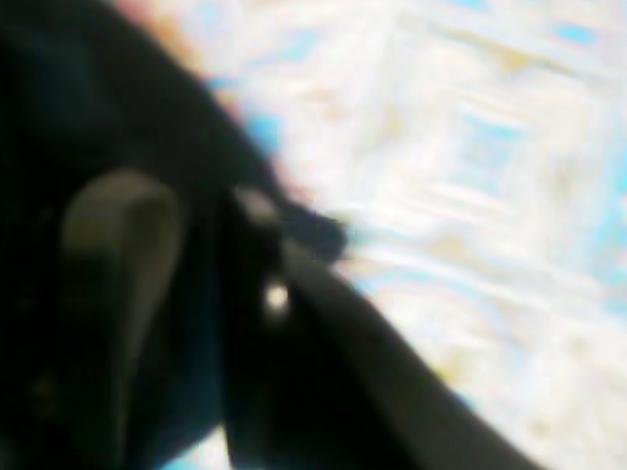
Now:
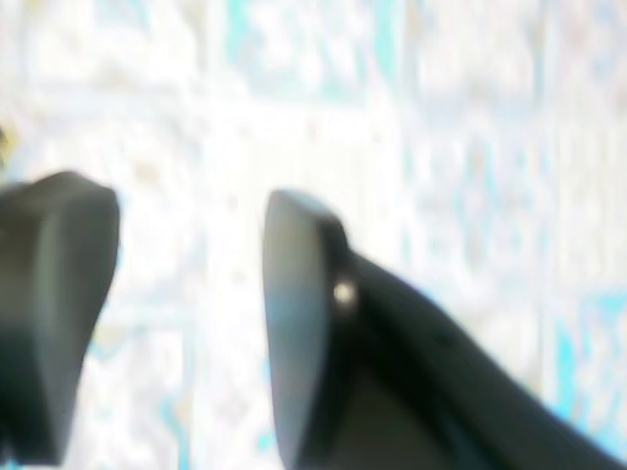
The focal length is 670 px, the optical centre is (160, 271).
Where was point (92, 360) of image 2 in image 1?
out of view
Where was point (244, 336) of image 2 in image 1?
out of view
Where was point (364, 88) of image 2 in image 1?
out of view
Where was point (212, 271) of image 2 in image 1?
out of view
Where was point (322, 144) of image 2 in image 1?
out of view
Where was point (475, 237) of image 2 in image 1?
out of view
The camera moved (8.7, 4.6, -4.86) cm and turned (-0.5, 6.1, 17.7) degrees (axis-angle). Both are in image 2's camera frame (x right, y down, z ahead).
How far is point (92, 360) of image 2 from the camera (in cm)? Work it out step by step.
Match in image 1: out of view, so can't triangulate
Estimated depth: about 28.1 cm
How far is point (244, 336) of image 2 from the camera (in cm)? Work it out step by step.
Match in image 1: out of view, so can't triangulate
Estimated depth: about 29.8 cm
